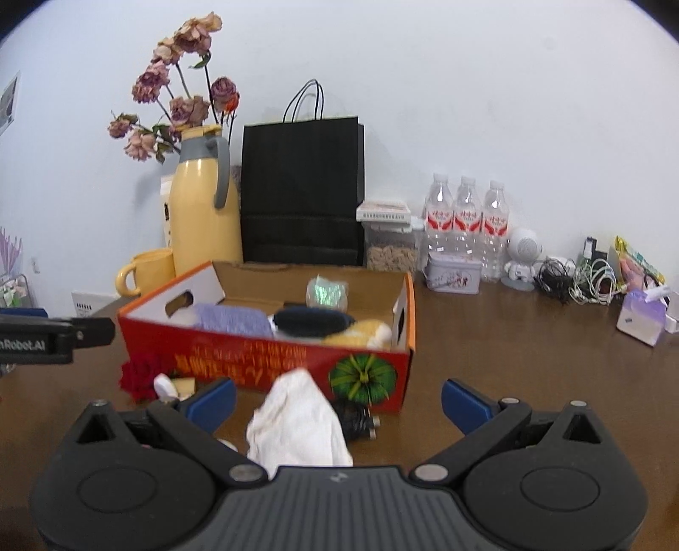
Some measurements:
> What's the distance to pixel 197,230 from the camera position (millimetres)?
509 mm
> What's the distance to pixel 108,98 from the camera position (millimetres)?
670 mm
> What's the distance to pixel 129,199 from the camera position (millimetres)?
799 mm
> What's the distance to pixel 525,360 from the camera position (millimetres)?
359 mm
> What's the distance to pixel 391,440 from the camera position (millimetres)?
251 mm
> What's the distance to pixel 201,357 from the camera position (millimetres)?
295 mm
